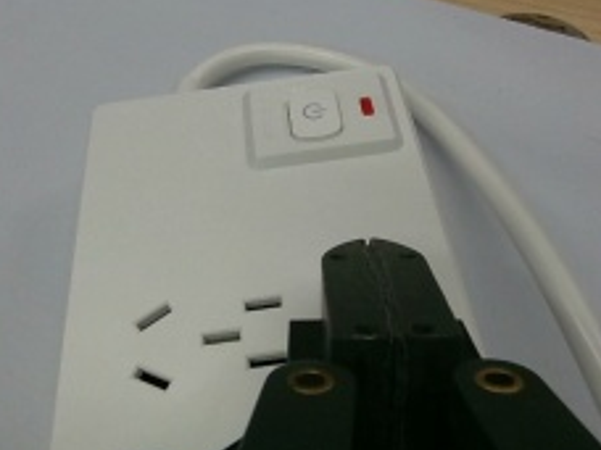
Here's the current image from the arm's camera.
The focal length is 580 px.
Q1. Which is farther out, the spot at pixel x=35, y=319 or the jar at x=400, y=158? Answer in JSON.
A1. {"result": null}

Q2. Which is the more distant of the spot at pixel x=581, y=56 and the spot at pixel x=159, y=196? Answer in JSON.
A2. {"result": "spot at pixel x=581, y=56"}

Q3. Find a power strip and give the pixel. Answer in JSON.
A3. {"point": [196, 240]}

Q4. Next: the spot at pixel x=135, y=409 or the red light, which is closer to the camera? Answer in JSON.
A4. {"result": "spot at pixel x=135, y=409"}

